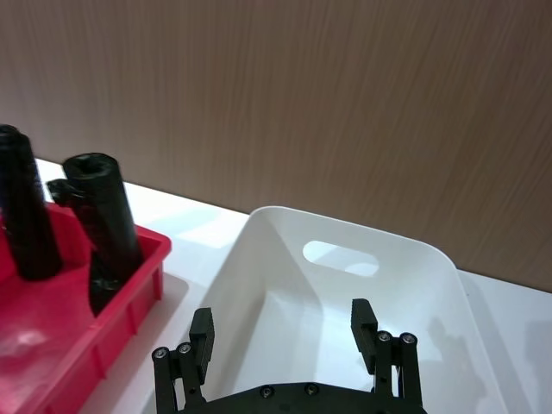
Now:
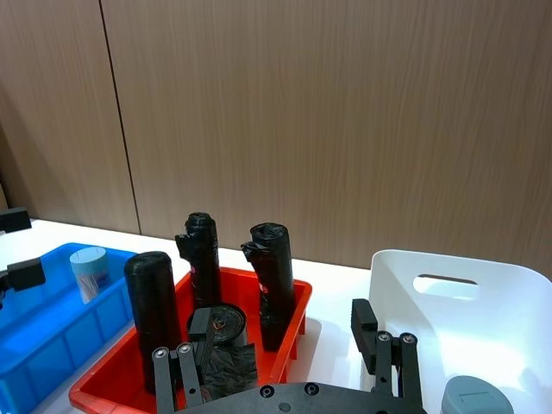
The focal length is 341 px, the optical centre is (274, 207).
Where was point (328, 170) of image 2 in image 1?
[230, 89]
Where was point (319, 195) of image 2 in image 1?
[218, 121]
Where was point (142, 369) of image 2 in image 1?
out of view
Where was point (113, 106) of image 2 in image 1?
out of view
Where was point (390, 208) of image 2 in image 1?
[302, 149]
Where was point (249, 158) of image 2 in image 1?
[128, 57]
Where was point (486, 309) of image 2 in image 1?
[381, 287]
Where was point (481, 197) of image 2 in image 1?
[410, 149]
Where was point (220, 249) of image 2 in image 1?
hidden
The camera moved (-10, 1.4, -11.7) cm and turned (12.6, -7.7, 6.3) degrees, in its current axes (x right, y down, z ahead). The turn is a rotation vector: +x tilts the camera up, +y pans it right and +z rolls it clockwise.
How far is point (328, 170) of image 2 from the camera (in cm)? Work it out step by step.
Same point in image 1: (230, 89)
Lens distortion: small
Corrected for the turn = (230, 89) rotated by (-12.6, 7.7, -6.3) degrees = (269, 172)
Disparity in x = 269 - 328 = -59 px
Pixels from centre = 269 - 274 = -5 px
Depth = (focal length * move right - pixels from centre * move ahead) / disparity = (341 * (-10) - (-5) * (-11.7)) / (-59) = (-3410 - 58.5) / (-59) = -3468.5 / (-59) = 58.8 cm
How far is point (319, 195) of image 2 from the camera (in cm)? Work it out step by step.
Same point in image 1: (218, 121)
Lens distortion: small
Corrected for the turn = (218, 121) rotated by (-12.6, 7.7, -6.3) degrees = (261, 202)
Disparity in x = 261 - 319 = -58 px
Pixels from centre = 261 - 274 = -13 px
Depth = (focal length * move right - pixels from centre * move ahead) / disparity = (341 * (-10) - (-13) * (-11.7)) / (-58) = (-3410 - 152.1) / (-58) = -3562.1 / (-58) = 61.4 cm
